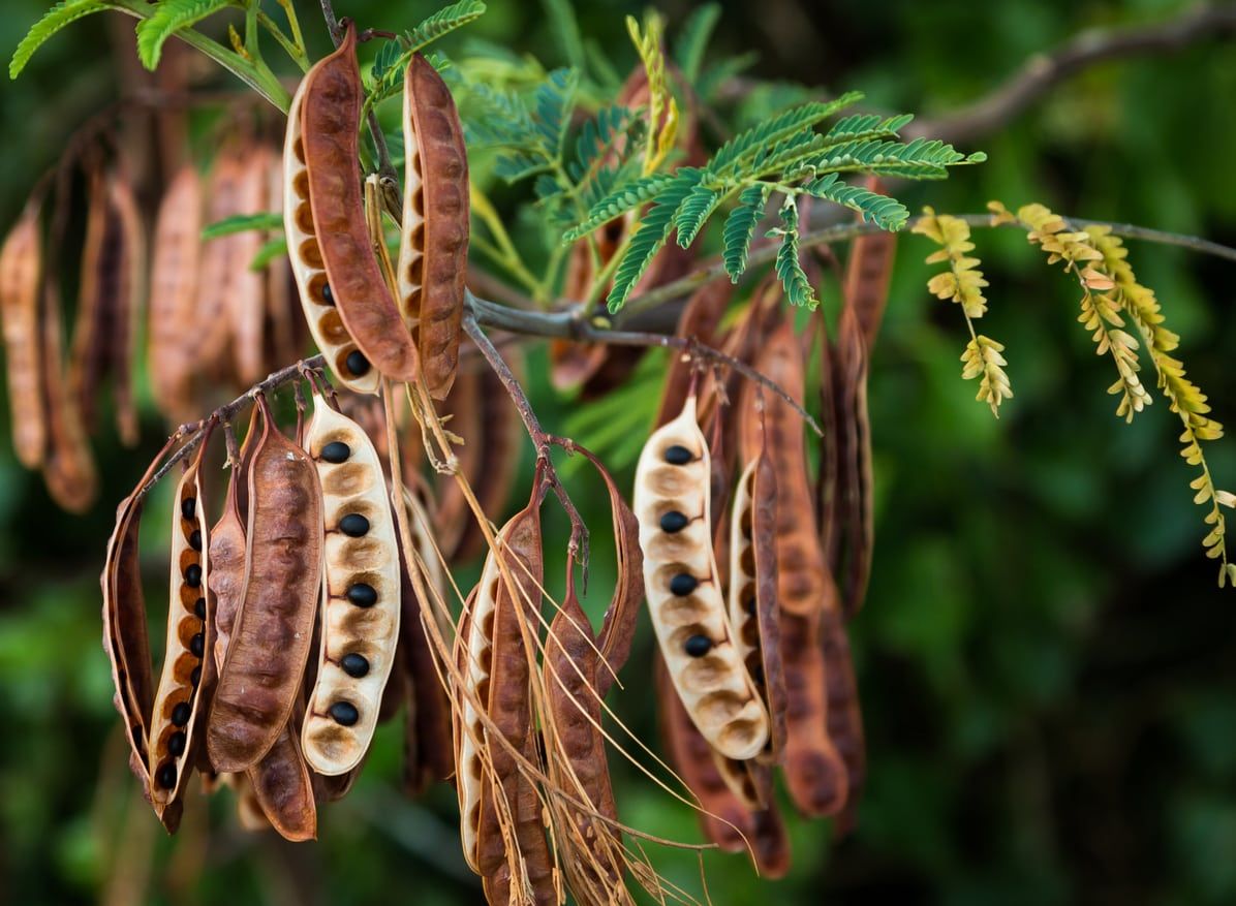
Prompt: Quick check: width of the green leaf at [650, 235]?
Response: 0.008 m

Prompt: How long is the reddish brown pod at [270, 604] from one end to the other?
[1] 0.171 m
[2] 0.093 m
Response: [2]

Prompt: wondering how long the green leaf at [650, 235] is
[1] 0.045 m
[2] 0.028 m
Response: [1]

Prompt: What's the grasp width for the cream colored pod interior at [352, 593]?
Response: 0.019 m

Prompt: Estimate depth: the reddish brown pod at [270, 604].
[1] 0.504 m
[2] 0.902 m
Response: [1]

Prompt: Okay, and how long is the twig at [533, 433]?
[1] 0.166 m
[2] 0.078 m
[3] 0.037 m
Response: [2]

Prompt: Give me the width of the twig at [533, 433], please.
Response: 0.004 m

